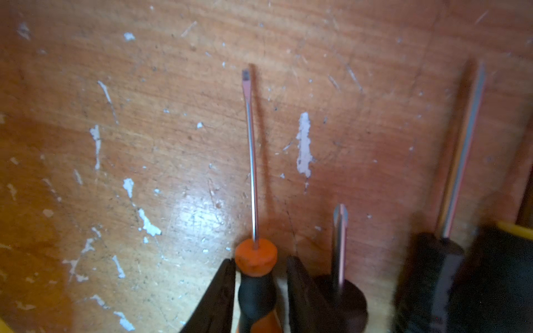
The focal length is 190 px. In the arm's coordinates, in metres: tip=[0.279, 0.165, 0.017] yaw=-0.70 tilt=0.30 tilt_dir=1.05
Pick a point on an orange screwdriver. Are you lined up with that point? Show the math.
Orange screwdriver: pixel (255, 258)
Spot straight below the gripper: (262, 269)
Gap right in the image ≈ -0.002 m
Gap up in the image ≈ 0.012 m
Image right, in the arm's axes = (cos(yaw), sin(yaw)) = (cos(-0.70), sin(-0.70)) = (0.765, -0.644)
Image up, in the arm's axes = (-sin(yaw), cos(yaw)) = (0.644, 0.765)
Move = gap right × image right + gap up × image up = -0.002 × (0.765, -0.644) + 0.012 × (0.644, 0.765) = (0.006, 0.010) m
Target = tip + move = (0.279, 0.165) + (0.006, 0.010) = (0.285, 0.175) m
Length of the move = √(0.006² + 0.010²) = 0.012 m
Lined up (within 0.02 m)? 0.012 < 0.02, so yes
